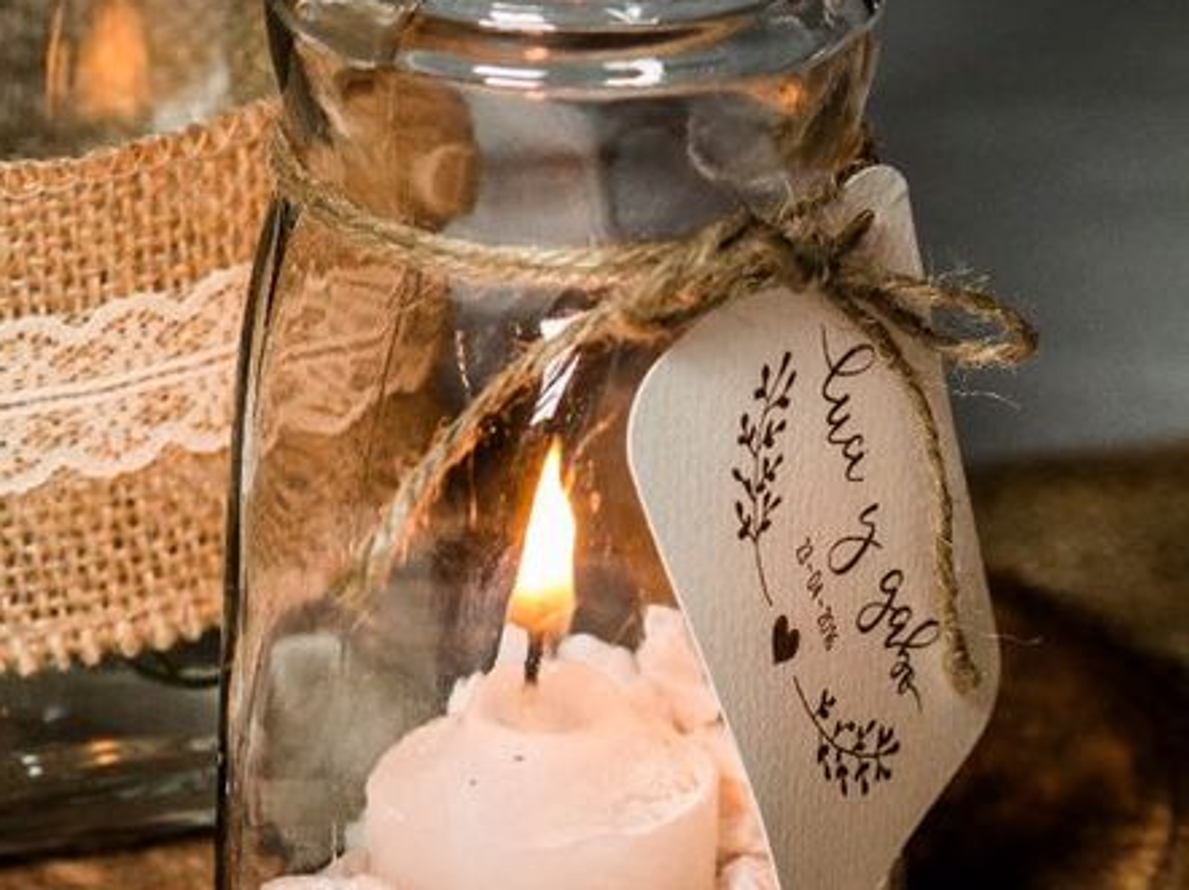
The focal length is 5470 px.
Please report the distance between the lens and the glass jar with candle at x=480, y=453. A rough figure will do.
Around 53 cm.
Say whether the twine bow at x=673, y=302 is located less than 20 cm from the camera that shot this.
Nope.
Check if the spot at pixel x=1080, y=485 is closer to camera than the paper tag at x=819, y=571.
Nope.
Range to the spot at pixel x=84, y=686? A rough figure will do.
Around 59 cm.
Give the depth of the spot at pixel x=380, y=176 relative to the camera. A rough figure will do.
Around 53 cm.
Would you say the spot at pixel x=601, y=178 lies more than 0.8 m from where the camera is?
Nope.
